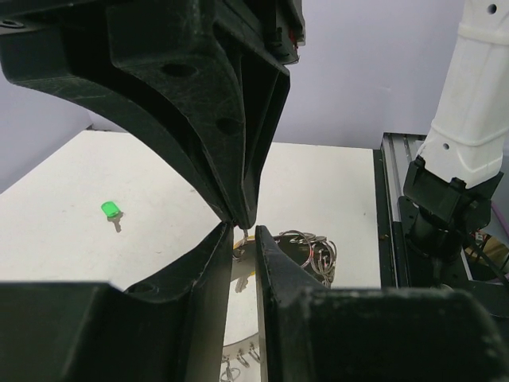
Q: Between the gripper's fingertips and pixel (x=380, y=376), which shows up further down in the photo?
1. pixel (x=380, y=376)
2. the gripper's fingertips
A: 1
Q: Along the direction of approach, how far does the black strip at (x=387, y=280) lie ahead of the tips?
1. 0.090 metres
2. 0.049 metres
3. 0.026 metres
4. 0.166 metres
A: 1
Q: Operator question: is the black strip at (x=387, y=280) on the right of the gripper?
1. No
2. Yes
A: 2
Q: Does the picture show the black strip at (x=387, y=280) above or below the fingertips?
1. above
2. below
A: 2
